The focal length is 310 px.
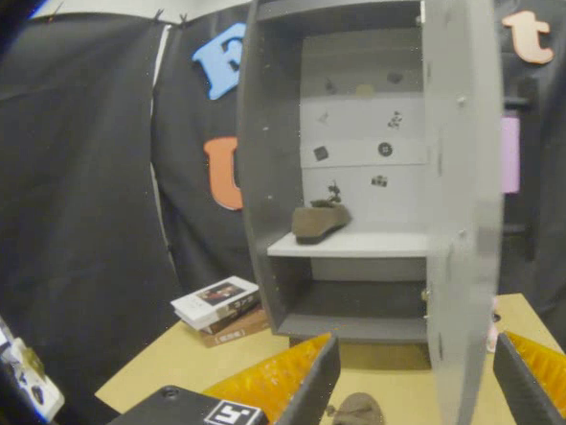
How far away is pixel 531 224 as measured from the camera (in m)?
0.844

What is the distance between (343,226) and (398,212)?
0.153 metres

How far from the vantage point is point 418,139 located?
27.95 inches

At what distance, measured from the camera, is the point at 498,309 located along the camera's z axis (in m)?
0.748

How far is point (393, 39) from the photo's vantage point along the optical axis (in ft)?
2.178

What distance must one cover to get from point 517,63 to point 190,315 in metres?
1.459

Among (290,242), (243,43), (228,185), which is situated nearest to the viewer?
(243,43)

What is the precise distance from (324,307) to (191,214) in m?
0.755

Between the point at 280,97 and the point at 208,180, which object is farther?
the point at 208,180

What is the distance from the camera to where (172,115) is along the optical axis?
1265mm

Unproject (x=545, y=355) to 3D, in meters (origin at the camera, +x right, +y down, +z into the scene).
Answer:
(0.100, 0.071, 0.079)

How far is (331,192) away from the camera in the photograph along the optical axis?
82.6 centimetres

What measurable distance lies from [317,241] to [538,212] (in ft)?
2.735

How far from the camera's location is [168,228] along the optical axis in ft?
4.406

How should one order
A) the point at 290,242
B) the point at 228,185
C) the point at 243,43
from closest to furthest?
the point at 243,43, the point at 290,242, the point at 228,185

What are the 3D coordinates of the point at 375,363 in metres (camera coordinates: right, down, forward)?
(0.200, 0.439, 0.674)

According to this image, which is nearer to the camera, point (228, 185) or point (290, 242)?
point (290, 242)

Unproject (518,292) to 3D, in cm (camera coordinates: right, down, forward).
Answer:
(88.8, 37.3, 90.7)

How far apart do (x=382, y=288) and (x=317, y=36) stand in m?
0.840

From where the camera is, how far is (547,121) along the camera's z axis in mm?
747

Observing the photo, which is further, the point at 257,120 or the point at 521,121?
the point at 521,121

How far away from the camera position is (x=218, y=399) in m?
0.084

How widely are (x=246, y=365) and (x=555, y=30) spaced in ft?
5.645
